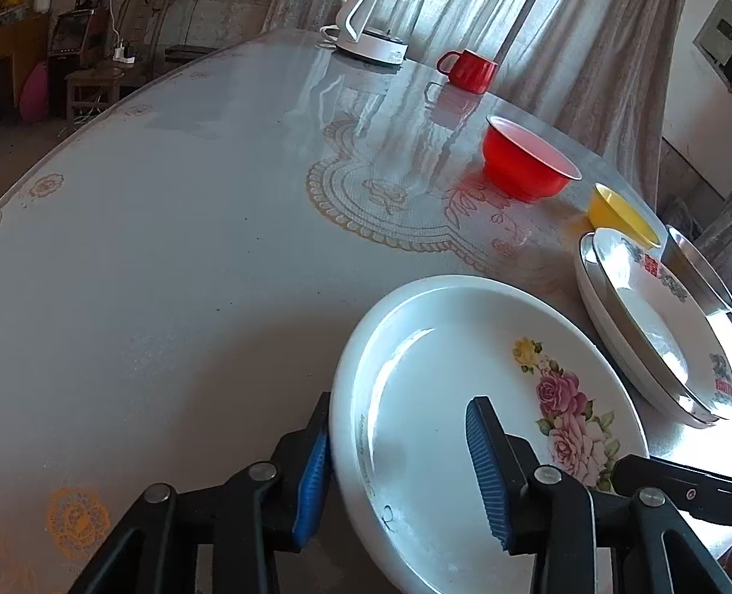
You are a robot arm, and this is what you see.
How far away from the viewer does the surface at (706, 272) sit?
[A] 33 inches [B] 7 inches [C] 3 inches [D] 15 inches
D
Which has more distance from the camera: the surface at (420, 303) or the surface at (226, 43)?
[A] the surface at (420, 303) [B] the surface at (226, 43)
B
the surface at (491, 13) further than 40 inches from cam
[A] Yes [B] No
A
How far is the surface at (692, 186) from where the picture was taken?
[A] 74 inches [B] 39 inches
A
